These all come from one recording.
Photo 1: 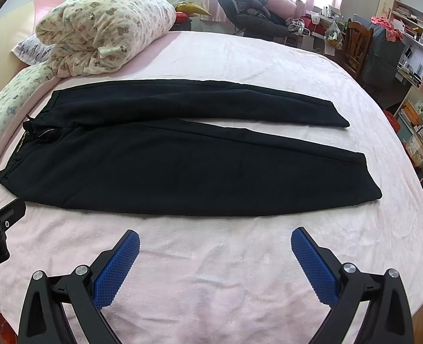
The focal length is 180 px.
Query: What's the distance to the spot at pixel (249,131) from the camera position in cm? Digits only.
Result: 35.7
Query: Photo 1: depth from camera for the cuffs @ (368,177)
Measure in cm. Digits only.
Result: 31.1
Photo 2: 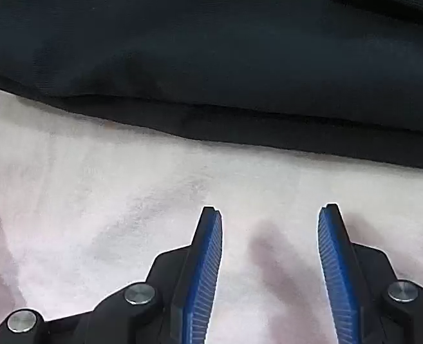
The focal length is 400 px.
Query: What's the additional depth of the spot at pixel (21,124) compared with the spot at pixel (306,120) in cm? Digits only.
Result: 9.6
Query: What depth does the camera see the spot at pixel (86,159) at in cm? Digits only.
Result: 21.0
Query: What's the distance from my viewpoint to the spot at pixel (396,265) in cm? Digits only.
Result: 13.5
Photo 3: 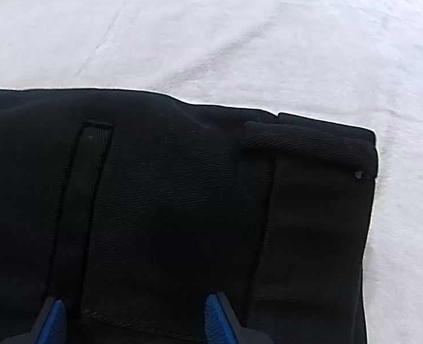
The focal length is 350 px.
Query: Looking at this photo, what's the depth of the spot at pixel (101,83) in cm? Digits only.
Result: 24.9
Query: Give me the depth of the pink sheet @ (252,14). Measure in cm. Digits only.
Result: 33.1
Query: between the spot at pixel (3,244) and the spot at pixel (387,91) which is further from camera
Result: spot at pixel (387,91)
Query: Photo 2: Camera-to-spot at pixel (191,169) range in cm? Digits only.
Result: 17.7
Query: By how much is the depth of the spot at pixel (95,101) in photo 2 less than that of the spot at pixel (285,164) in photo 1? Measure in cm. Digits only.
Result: 11.9
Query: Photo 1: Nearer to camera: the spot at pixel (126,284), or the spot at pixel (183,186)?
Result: spot at pixel (126,284)
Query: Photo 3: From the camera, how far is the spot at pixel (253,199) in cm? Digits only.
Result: 13.7
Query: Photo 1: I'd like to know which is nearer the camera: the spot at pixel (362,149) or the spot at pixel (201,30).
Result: spot at pixel (362,149)
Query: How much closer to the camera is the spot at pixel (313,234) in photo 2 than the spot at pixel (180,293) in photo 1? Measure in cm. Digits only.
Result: 3.7
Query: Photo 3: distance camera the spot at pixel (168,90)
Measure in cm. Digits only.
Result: 24.9
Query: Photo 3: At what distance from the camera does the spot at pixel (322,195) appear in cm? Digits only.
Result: 14.0
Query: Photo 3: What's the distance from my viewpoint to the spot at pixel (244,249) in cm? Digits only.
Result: 13.1
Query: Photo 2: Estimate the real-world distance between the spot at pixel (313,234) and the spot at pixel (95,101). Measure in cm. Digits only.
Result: 12.6
